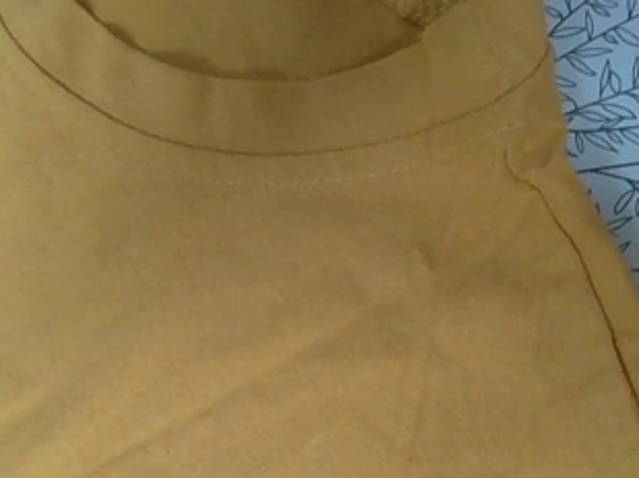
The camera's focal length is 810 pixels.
**What distance separates point (567, 65) from the camera in centimetres? Roughly is fine. Return JSON.**
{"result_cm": 16}

**Give me the depth of point (309, 21). In centimetres, please. Roughly is fine. Return JSON.**
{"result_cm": 18}

**Between point (278, 356) and point (40, 30), which is nearer the lens? Return JSON.**
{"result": "point (278, 356)"}

**What's the camera's distance to point (323, 94) in centimetres? Roughly is fine. Return JSON.**
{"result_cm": 18}

**Say the depth of point (81, 147). In centimetres, please. Roughly is fine. Return JSON.**
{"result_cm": 20}

**What's the depth to point (429, 131) in centimetres? Roughly is fine. Return JSON.**
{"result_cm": 17}

**How far is point (278, 356) from point (40, 30) in centimetres? Roughly is fine. Return JSON.**
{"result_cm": 10}

